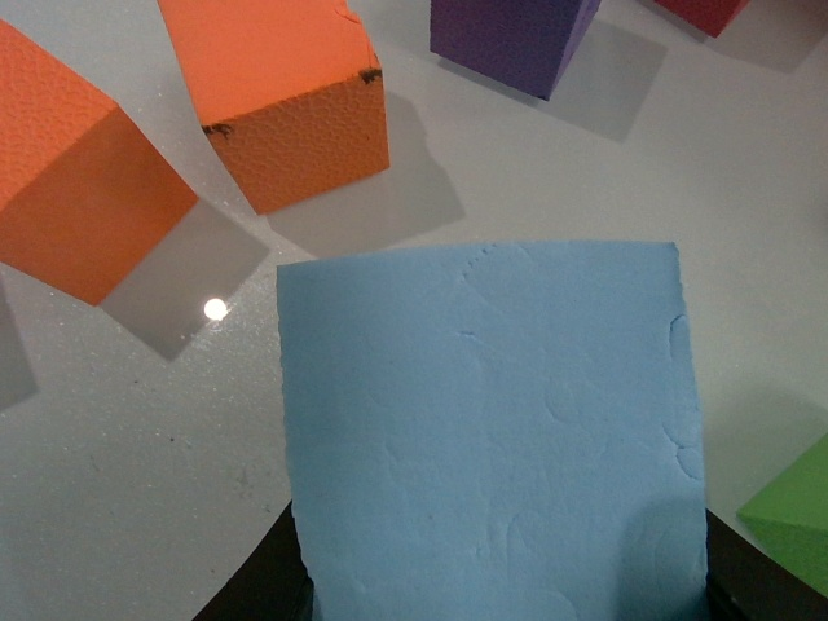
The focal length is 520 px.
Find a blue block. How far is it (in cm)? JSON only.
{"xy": [493, 419], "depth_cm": 6.7}
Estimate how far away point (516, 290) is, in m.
0.07
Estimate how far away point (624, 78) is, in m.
0.24
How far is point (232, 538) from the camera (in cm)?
18.3
